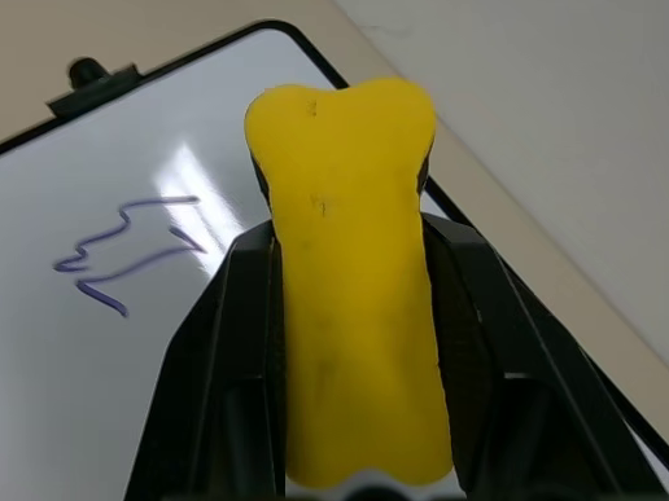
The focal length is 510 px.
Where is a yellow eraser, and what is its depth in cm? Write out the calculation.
Position in the image: (348, 284)
Edges: (338, 91), (358, 471)
Span in the image = sqrt((358 - 338)**2 + (471 - 91)**2) = 381 px
Actual span ~ 6.4 cm
Distance = focal length * actual span / span in the image = 510 * 6.4 / 381 = 8.6 cm
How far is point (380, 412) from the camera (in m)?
0.075
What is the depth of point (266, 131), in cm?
9.4
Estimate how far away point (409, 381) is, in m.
0.076
